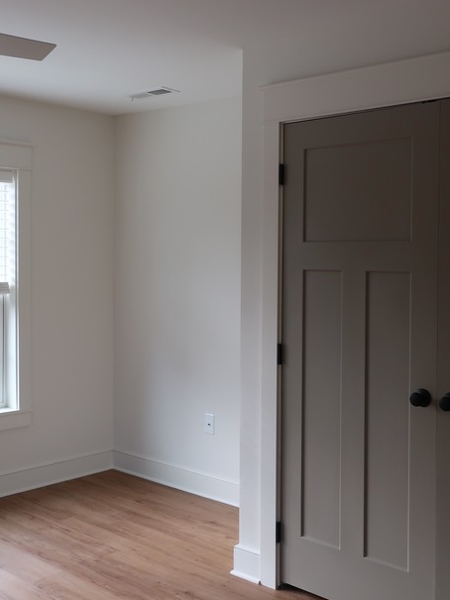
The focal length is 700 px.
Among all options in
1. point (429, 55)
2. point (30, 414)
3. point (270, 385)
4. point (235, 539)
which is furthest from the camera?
point (30, 414)

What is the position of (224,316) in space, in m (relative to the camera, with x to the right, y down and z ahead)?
(0.00, 0.10, 4.37)

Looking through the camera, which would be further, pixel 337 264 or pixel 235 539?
pixel 235 539

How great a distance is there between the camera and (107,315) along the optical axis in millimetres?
5059

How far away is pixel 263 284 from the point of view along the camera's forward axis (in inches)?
128

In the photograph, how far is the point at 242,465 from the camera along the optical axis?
3.40 metres

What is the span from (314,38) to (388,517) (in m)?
2.07

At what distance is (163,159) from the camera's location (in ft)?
15.3

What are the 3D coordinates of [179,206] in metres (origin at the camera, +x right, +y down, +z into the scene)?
(-0.29, -0.61, 4.59)

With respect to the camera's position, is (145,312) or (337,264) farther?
(145,312)

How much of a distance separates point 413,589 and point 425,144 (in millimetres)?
1765

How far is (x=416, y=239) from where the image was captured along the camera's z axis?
2.77 m

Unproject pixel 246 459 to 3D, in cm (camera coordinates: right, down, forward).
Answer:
(10, 76, 338)

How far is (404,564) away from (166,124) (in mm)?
3046

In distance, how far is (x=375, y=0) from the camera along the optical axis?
2709 mm

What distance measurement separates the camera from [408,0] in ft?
8.86

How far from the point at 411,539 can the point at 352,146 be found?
1617 millimetres

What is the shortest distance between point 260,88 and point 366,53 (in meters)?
0.54

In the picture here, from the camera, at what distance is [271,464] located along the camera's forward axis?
3263 millimetres

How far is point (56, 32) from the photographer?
10.1 ft

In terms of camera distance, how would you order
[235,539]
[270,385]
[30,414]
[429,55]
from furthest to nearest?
[30,414] > [235,539] > [270,385] > [429,55]

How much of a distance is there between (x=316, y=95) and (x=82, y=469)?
123 inches
